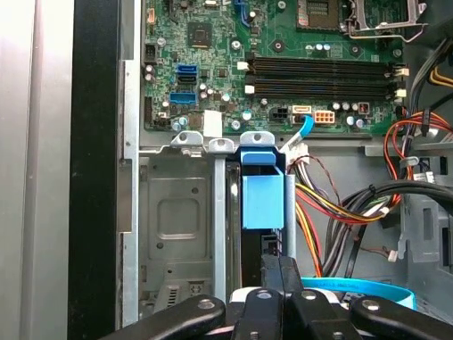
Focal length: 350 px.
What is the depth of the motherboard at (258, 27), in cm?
32.1
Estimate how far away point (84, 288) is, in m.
0.143
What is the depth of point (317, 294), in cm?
11.7
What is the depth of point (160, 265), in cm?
31.2
